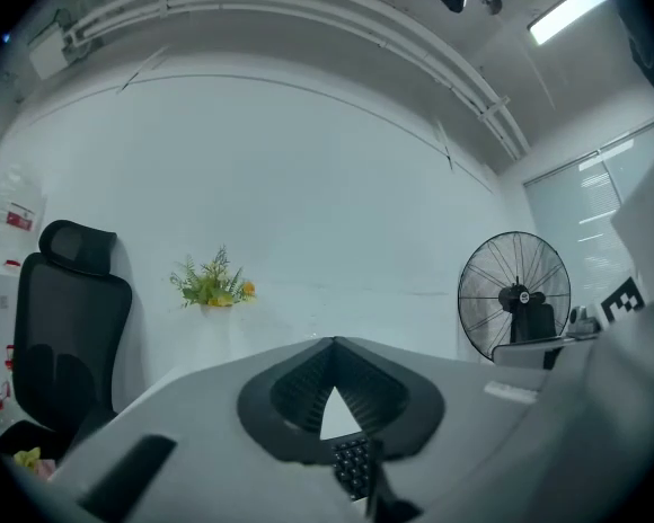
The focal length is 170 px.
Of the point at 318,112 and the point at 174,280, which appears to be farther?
the point at 318,112

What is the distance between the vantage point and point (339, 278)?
610mm

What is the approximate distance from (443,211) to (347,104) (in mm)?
869

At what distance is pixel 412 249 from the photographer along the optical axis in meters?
0.750

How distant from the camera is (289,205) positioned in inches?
23.06

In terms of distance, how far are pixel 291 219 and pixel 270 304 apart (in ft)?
0.984

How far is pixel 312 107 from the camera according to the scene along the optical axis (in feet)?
2.294

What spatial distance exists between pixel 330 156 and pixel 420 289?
729 millimetres

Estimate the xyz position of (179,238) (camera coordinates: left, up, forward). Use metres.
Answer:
(0.475, 0.073, 0.446)

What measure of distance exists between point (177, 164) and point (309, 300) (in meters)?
0.713

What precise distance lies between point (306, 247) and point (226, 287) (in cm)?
30.3

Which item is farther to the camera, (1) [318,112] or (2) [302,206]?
(1) [318,112]

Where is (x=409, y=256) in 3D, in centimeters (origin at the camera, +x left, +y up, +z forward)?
(-38.1, 2.2, 73.9)

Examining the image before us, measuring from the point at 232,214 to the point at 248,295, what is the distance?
29.7 centimetres

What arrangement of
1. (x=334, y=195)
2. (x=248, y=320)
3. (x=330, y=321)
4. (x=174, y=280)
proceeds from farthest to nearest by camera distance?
(x=334, y=195) > (x=330, y=321) > (x=248, y=320) > (x=174, y=280)

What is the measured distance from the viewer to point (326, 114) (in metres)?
0.719

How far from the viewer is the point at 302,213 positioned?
598 millimetres

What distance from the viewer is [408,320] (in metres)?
0.685

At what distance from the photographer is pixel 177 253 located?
1.442 feet

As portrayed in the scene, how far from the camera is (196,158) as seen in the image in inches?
19.23

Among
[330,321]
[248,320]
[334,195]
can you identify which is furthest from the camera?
[334,195]

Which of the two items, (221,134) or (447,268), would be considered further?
(447,268)

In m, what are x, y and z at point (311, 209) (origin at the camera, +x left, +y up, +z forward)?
(0.056, 0.195, 0.612)
